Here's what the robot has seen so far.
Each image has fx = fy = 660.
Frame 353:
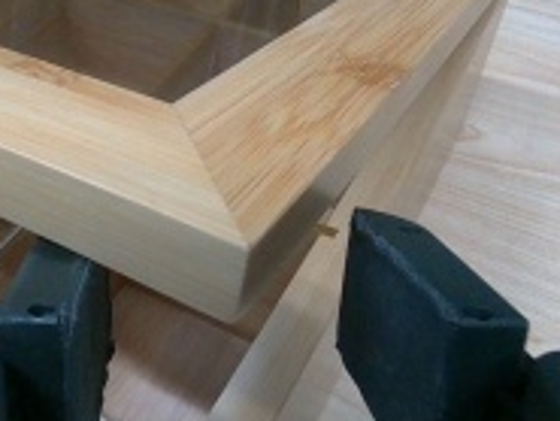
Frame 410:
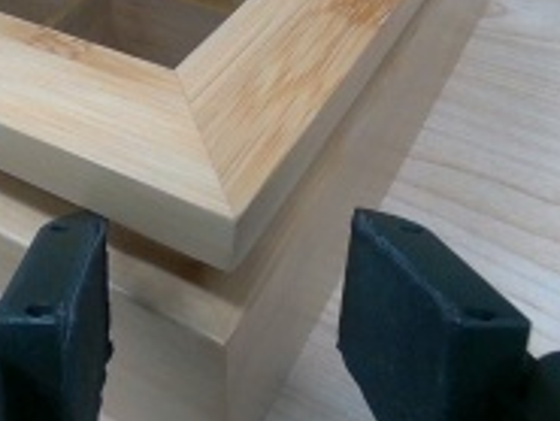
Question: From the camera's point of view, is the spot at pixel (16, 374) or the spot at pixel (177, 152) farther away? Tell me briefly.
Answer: That would be the spot at pixel (177, 152).

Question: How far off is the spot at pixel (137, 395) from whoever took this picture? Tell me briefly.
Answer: 0.144 metres or so.

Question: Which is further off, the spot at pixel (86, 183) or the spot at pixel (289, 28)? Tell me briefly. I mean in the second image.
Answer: The spot at pixel (289, 28) is further away.

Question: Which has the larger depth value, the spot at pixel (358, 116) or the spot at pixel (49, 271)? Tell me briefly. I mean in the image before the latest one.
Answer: The spot at pixel (358, 116).

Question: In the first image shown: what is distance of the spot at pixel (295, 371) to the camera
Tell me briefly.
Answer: The spot at pixel (295, 371) sits about 0.134 metres away.

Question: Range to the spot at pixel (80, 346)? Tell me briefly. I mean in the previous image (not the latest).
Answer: Estimated at 0.074 metres.

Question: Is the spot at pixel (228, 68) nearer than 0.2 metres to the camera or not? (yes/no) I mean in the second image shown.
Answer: yes

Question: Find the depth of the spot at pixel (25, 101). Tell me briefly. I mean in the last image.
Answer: The spot at pixel (25, 101) sits about 0.093 metres away.

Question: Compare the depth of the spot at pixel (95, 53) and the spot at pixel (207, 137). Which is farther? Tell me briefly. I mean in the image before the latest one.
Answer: The more distant is the spot at pixel (95, 53).

